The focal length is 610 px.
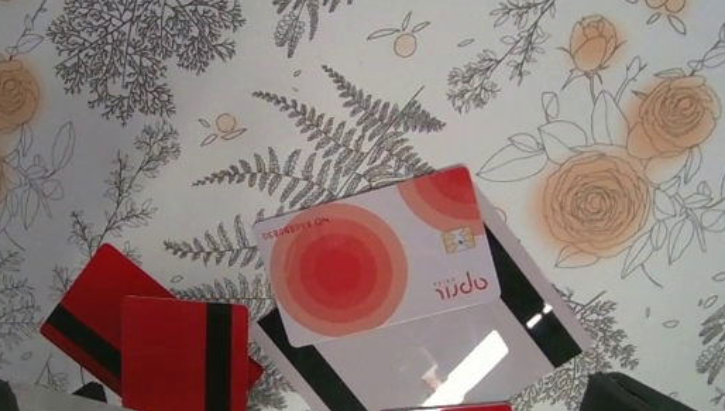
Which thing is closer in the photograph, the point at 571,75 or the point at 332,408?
the point at 571,75

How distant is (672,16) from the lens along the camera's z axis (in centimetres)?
22.1

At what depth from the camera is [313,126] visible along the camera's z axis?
0.229m

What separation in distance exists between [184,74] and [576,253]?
0.164m

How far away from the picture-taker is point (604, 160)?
232 mm

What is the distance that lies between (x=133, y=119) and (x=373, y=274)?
112mm

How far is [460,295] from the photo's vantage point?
241 mm

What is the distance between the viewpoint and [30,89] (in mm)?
226

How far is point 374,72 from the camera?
0.739ft

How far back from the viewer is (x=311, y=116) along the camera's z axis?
9.00 inches

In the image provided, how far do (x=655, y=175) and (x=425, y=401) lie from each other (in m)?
0.123

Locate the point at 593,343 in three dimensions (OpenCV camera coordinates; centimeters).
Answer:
(8.8, 5.3, 24.6)

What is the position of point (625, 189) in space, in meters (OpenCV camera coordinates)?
(0.095, -0.006, 0.234)

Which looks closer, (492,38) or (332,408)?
(492,38)

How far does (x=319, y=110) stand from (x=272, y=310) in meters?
0.082

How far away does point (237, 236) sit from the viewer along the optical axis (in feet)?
0.782

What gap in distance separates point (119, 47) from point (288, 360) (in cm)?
14.2

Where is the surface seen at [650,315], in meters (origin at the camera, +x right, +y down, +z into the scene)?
(0.108, 0.042, 0.244)

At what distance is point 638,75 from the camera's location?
225mm

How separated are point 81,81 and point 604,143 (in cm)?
19.9
